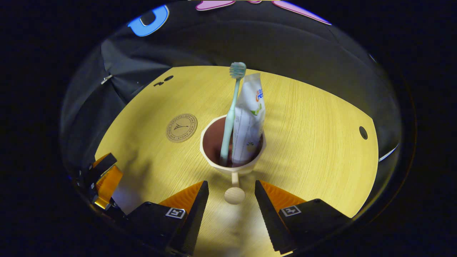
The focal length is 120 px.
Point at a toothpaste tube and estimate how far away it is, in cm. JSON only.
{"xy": [250, 107], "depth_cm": 9.9}
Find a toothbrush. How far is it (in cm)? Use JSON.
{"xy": [238, 66], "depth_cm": 10.5}
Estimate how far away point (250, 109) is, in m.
0.100
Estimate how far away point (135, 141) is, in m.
0.279
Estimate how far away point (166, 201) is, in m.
0.080
